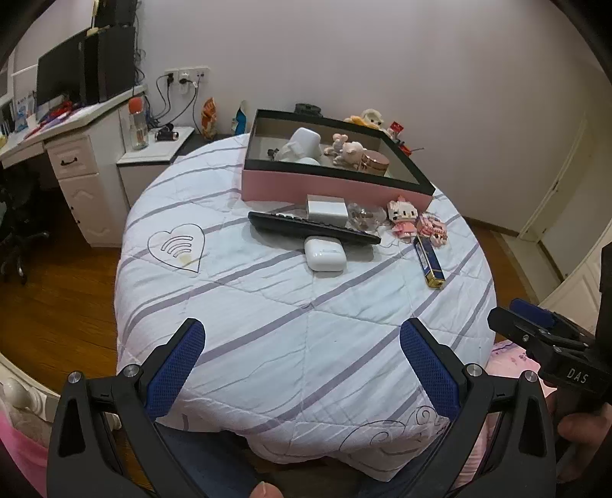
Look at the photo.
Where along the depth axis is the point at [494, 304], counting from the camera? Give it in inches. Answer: Approx. 10 in.
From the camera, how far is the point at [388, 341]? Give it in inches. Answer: Approx. 8 in.
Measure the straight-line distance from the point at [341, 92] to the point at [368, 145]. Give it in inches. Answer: Approx. 32 in.
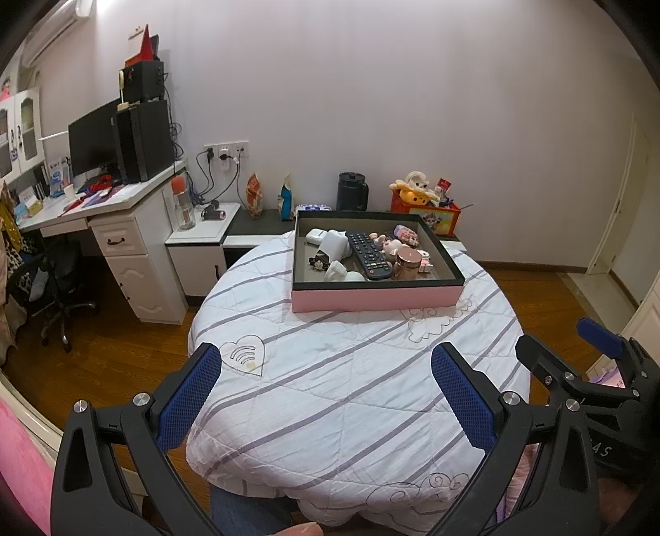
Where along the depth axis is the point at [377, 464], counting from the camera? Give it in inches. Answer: Approx. 8 in.
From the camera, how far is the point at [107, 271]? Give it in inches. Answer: Approx. 57 in.
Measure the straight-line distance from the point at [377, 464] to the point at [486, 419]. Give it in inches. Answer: Approx. 9 in.
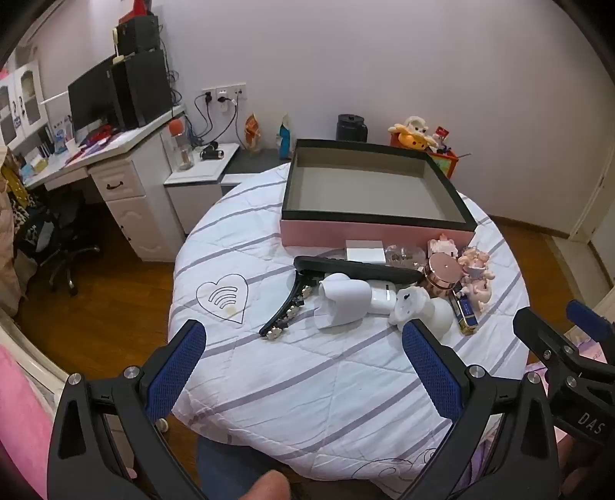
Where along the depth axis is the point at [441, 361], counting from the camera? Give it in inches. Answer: Approx. 3 in.
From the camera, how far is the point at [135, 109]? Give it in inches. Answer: Approx. 28 in.
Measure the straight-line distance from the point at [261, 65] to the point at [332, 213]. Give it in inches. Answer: Approx. 42 in.
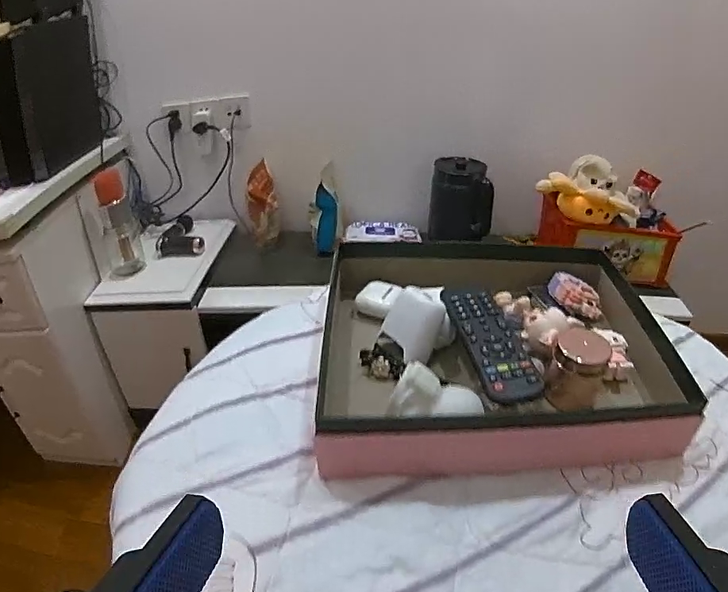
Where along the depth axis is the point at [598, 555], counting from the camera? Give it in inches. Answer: Approx. 10 in.
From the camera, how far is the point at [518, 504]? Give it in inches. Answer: Approx. 11 in.
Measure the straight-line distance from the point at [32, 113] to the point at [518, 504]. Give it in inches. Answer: Approx. 45 in.
